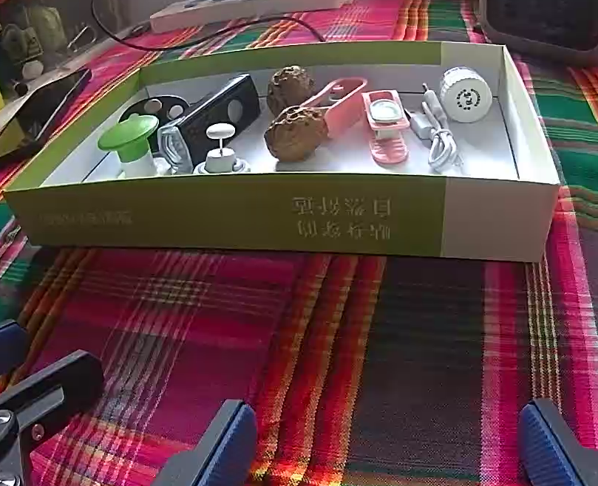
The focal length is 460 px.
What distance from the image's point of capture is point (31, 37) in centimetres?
53.5

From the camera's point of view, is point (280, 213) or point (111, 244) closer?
point (280, 213)

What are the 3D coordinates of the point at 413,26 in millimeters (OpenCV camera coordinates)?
(99, -208, 388)

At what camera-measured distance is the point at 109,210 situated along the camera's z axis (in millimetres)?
178

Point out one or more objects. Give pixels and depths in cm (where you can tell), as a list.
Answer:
- small white stand (220, 151): 20.0 cm
- cable (442, 151)
- black phone (35, 120): 35.1 cm

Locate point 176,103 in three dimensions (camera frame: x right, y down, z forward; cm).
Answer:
(-7.5, -8.3, 25.8)

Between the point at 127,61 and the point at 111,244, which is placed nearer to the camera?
the point at 111,244

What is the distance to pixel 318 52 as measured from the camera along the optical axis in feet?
0.850

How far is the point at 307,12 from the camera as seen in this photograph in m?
0.484

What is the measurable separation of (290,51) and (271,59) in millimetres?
14

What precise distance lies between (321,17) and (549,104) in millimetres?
284

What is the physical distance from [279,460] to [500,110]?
21.7cm

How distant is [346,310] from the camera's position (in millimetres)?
149

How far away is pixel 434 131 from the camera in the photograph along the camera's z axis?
0.212 metres

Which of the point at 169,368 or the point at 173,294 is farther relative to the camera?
the point at 173,294

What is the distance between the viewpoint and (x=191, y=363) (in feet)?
0.475

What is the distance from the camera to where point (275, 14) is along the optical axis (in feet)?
1.616
